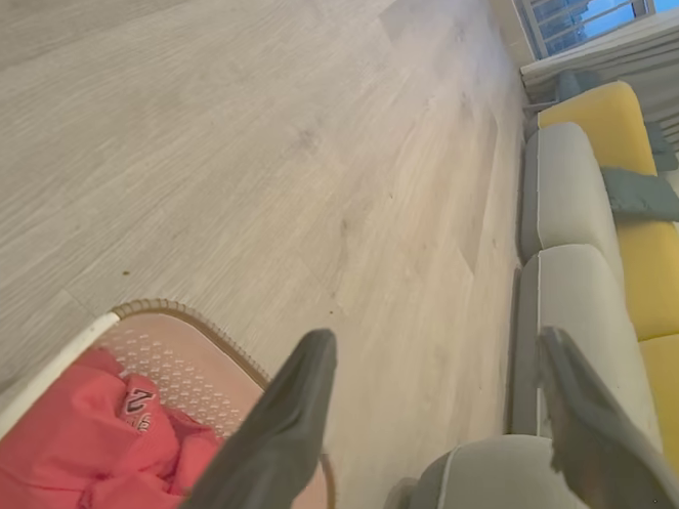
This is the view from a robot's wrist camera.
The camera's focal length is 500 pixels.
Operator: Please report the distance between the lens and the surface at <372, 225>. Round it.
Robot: It's roughly 110 cm from the lens.
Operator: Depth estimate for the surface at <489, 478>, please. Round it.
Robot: I'd say 73 cm.
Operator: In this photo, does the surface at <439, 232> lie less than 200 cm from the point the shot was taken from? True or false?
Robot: True.
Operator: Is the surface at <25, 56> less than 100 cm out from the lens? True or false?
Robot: True.
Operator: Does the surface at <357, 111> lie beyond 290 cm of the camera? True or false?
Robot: False.
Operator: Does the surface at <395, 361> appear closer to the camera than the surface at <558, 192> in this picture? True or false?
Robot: True.
